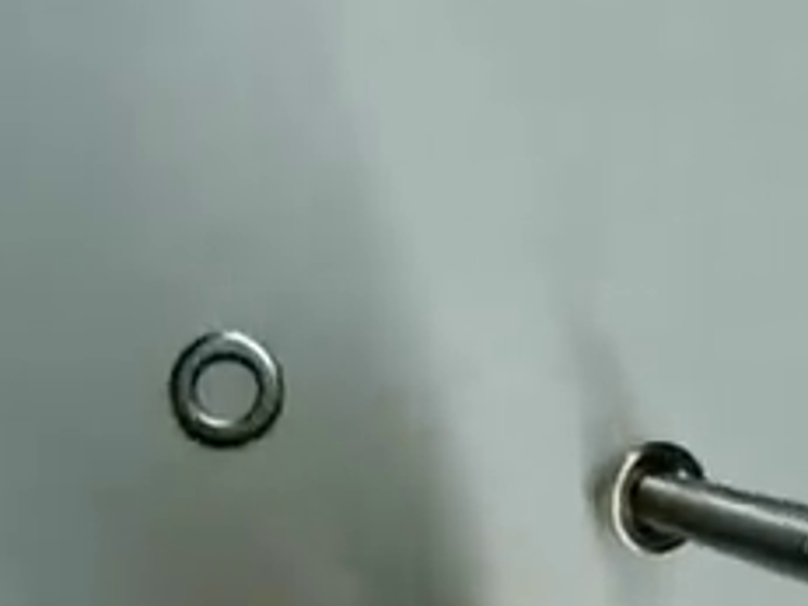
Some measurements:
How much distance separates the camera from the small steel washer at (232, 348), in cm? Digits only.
12.3
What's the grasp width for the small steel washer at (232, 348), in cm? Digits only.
1.9
